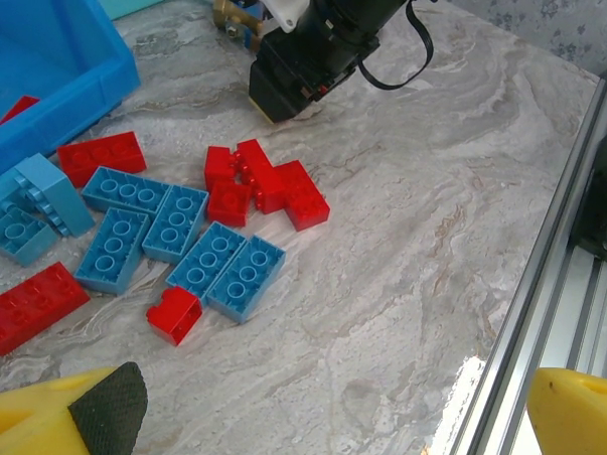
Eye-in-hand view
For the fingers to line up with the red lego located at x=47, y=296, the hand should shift 19.8cm to the left.
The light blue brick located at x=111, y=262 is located 26.5cm from the end effector's fingertips.
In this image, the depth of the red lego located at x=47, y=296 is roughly 27.3cm.
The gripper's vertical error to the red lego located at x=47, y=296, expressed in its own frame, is 8.0cm down.
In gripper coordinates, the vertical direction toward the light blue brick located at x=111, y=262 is down.
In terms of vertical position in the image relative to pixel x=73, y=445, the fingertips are further up.
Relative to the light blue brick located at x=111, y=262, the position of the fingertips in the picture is lower.
